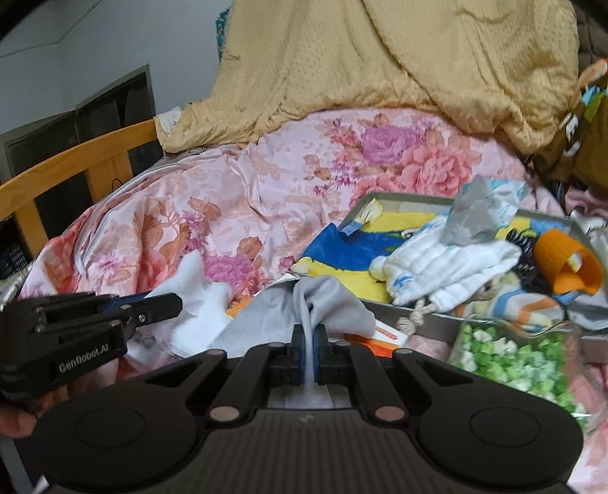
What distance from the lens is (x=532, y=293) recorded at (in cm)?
16.9

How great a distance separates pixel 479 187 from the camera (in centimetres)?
18.1

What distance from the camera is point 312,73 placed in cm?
61.0

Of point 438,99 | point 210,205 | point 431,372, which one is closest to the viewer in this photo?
point 431,372

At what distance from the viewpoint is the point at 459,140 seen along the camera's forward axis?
1.563ft

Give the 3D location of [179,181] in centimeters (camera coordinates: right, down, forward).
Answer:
(-18.3, -11.8, 36.2)

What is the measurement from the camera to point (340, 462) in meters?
0.04

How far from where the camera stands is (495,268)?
7.63 inches

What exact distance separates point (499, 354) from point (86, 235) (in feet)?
1.34

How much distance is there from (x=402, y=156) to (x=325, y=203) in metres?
0.19

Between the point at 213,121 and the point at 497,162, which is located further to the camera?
the point at 213,121

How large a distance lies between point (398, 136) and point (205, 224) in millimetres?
412

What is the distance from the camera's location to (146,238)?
298 mm

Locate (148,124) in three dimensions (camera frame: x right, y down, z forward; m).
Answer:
(-0.387, -0.337, 0.546)

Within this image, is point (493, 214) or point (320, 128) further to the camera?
point (320, 128)

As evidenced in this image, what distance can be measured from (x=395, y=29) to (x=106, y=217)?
0.82m

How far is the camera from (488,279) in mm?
192
